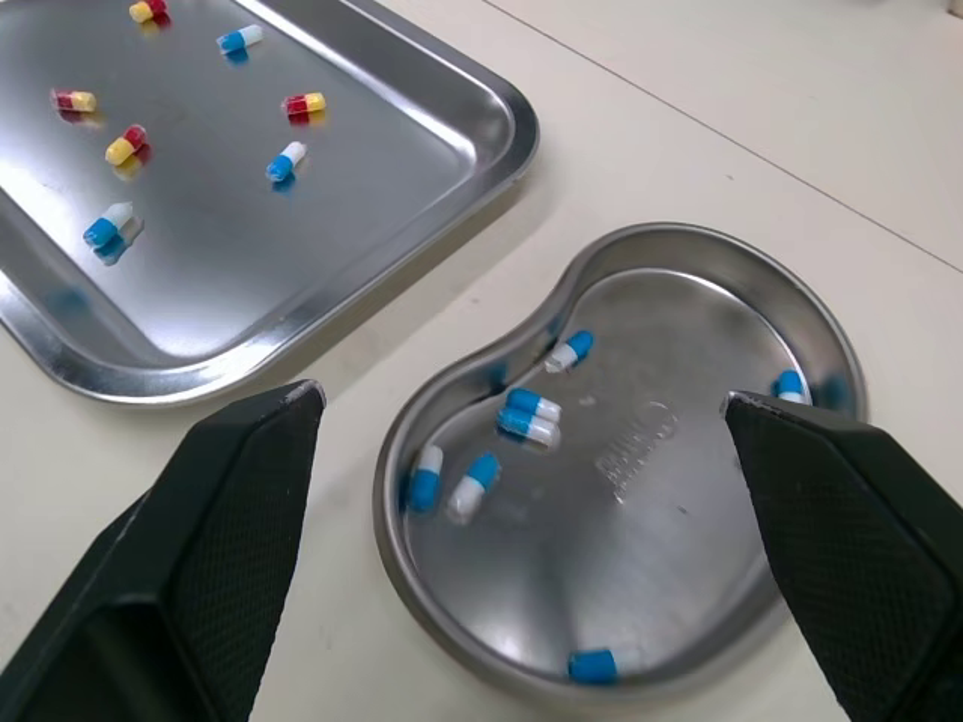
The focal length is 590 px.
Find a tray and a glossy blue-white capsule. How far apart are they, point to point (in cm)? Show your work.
Tray: at (617, 537), depth ≈ 18.0 cm
Glossy blue-white capsule: at (479, 477), depth ≈ 18.1 cm
Gap in the image plane ≈ 4.6 cm
Depth gap = 18.1 − 18.0 = 0.1 cm
Distance = √(gap in the image plane² + depth gap²) = √(4.6² + 0.1²) = 4.6 cm
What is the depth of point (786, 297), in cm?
21.7
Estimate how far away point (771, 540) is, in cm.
8.9
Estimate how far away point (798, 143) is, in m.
0.29
